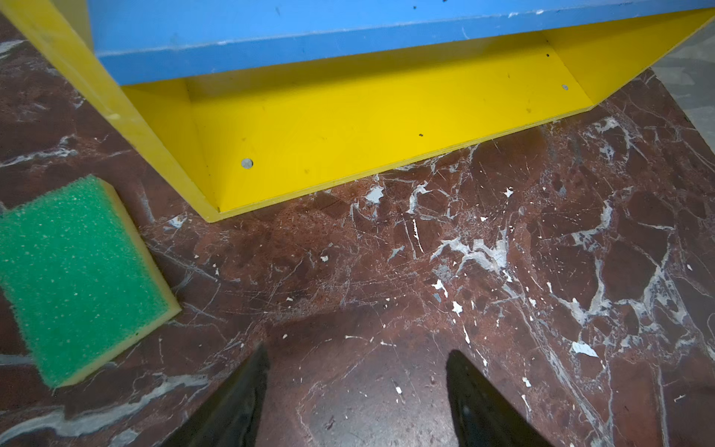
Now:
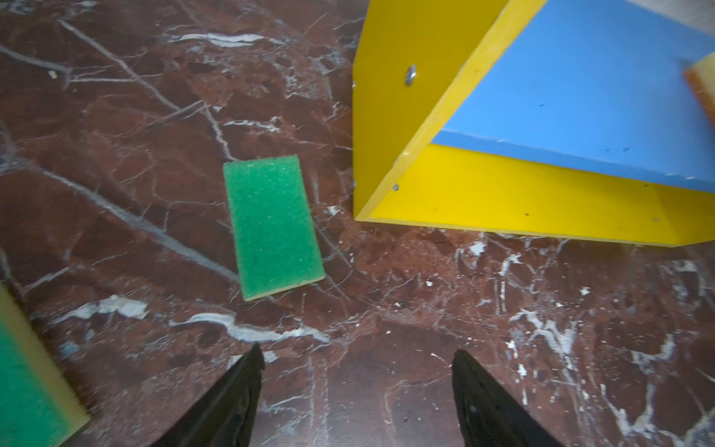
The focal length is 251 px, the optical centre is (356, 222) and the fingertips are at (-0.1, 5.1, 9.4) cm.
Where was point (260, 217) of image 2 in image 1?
[52, 274]
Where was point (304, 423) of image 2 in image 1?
out of view
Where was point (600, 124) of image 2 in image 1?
out of view
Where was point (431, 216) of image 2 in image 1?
[305, 180]
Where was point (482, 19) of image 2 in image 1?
out of view
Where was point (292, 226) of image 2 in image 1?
[104, 266]
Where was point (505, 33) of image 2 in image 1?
out of view
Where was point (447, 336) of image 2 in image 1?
[360, 309]
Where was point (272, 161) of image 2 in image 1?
[54, 196]
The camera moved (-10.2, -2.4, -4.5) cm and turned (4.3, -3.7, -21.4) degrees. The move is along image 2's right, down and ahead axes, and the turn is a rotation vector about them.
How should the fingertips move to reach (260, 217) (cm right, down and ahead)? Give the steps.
In image 1: (52, 274)
Lens distortion: small
Corrected for the turn = (52, 274) rotated by (-4.3, 3.7, 21.4) degrees = (87, 184)
Parallax in x = 87 − 260 = -173 px
Pixels from centre = 87 − 356 = -269 px
Depth = (focal length × move right − pixels from centre × move ahead) ÷ parallax = (251 × (-10.2) − (-269) × (-4.5)) ÷ (-173) = (-2560.2 − 1210.5) ÷ (-173) = -3770.7 ÷ (-173) = 21.8 cm
Right of the camera = (x − centre x) × depth ÷ focal length = (260 − 356) × 21.8 ÷ 251 = -8.3 cm
Down from the camera = (y − centre y) × depth ÷ focal length = (217 − 222) × 21.8 ÷ 251 = -0.4 cm
From the fingertips = (right, down, depth) − fingertips = (-8.3, -0.4, 21.8) − (-0.1, 5.1, 9.4) = (-8.2, -5.5, 12.4) cm
Is that point where the fingertips would close? no
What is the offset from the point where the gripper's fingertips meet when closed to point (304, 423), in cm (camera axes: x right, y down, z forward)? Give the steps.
In image 1: out of view, so can't triangulate
Estimated depth ≈ 19.9 cm
Right of the camera ≈ -4.1 cm
Down from the camera ≈ 14.9 cm
From the fingertips = (right, down, depth) − fingertips = (-4.1, 14.9, 19.9) − (-0.1, 5.1, 9.4) = (-4.0, 9.8, 10.5) cm
Is that point where the fingertips would close? no
